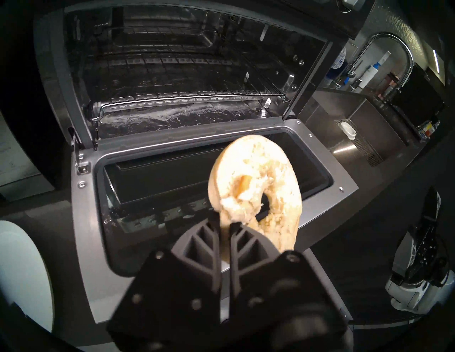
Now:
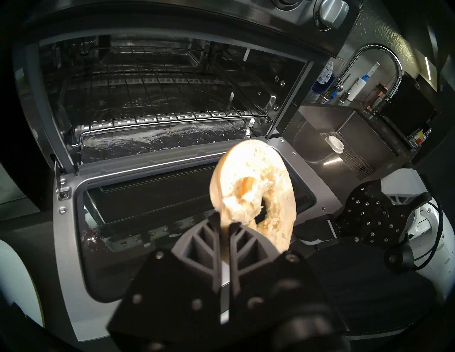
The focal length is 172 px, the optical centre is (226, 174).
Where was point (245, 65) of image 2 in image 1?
[261, 45]
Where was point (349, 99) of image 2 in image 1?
[361, 86]
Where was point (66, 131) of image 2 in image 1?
[85, 105]
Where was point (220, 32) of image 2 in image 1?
[247, 6]
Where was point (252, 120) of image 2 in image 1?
[268, 101]
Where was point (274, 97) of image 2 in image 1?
[292, 77]
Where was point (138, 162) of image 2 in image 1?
[158, 138]
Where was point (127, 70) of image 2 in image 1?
[140, 51]
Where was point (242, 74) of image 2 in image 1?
[258, 54]
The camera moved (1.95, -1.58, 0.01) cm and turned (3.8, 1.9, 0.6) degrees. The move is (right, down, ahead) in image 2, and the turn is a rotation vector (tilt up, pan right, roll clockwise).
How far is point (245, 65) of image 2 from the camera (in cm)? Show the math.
Match in image 1: (261, 45)
Lens distortion: too large to triangulate
Depth: about 34.7 cm
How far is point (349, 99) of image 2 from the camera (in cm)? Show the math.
Match in image 1: (361, 86)
Lens distortion: too large to triangulate
Depth: about 98.3 cm
